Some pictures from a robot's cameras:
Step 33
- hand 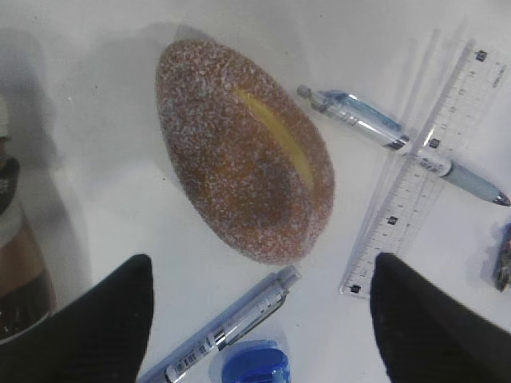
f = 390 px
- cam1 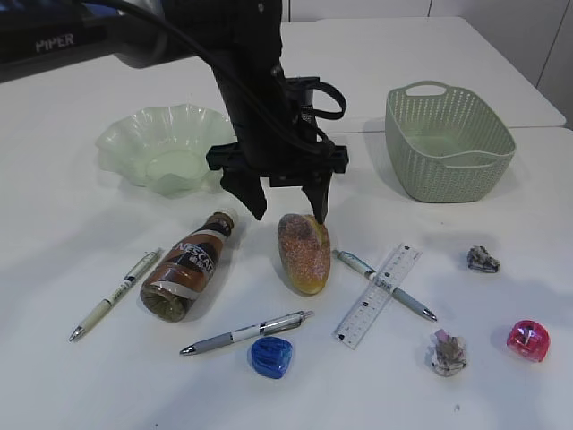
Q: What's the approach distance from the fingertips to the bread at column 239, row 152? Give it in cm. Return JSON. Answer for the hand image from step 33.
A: {"estimate_cm": 3.6}
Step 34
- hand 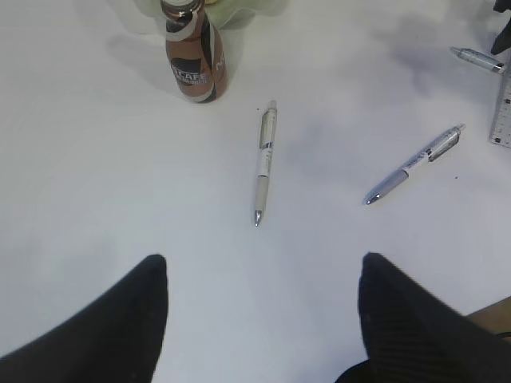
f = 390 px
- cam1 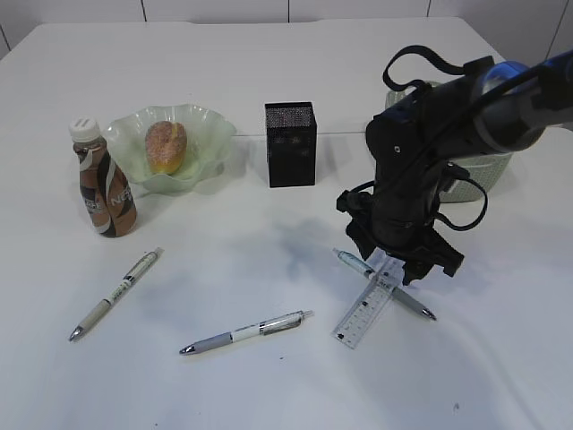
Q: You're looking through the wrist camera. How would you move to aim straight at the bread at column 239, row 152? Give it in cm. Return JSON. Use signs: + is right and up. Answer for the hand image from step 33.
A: {"right_cm": -0.8, "up_cm": 3.0}
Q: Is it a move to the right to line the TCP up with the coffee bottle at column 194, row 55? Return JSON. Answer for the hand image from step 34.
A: {"estimate": false}
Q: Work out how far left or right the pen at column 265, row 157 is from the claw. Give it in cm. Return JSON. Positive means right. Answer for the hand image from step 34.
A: {"right_cm": 0.6}
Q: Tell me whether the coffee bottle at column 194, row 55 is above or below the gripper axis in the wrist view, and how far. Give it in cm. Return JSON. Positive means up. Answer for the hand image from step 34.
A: {"up_cm": 4.8}
